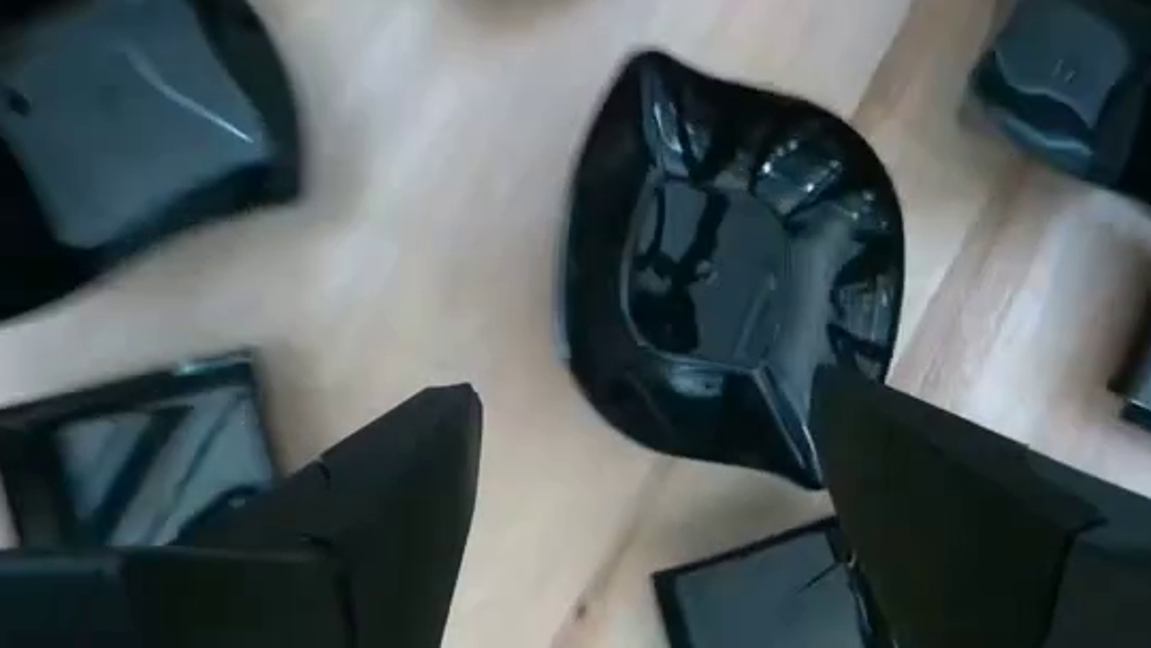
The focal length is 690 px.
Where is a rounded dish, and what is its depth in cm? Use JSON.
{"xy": [730, 286], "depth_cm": 15.4}
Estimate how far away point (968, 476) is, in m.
0.069
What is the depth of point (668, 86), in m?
0.151
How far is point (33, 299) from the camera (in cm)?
14.6
